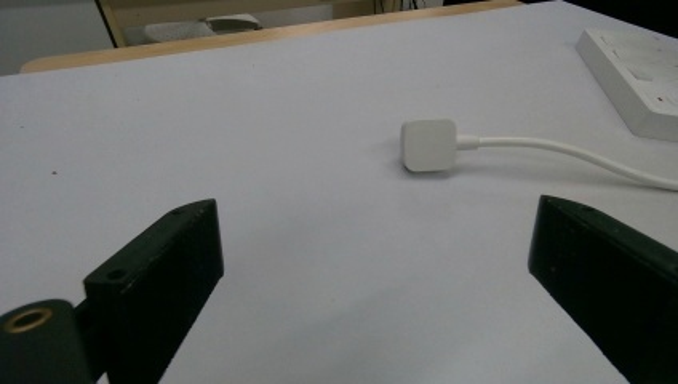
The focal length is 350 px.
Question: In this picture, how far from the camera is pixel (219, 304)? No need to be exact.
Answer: 0.17 m.

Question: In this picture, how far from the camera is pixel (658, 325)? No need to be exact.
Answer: 0.06 m.

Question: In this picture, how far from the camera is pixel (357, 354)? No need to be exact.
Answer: 0.16 m.

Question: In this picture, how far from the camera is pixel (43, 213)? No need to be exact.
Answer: 0.21 m.

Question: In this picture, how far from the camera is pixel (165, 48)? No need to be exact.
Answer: 0.41 m.

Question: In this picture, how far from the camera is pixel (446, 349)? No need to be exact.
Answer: 0.16 m.

